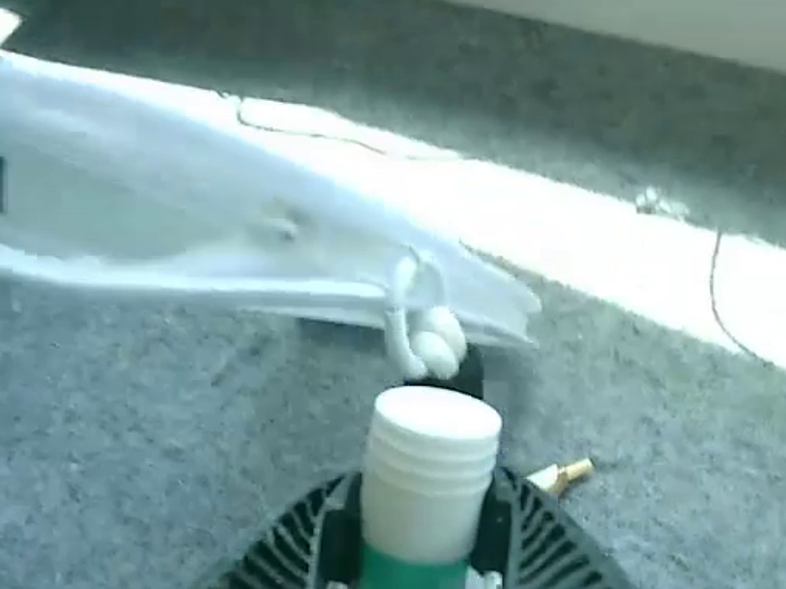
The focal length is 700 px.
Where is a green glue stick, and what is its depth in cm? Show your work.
Location: (431, 447)
Endpoints: (362, 552), (465, 573)
Size in the image = sqrt((465 - 362)^2 + (573 - 552)^2) = 105 px
Physical size: about 1.8 cm
Depth = focal length * physical size / size in the image = 700 * 1.8 / 105 = 12.0 cm
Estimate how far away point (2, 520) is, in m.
0.317
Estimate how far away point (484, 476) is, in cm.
11.7
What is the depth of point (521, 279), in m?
0.358
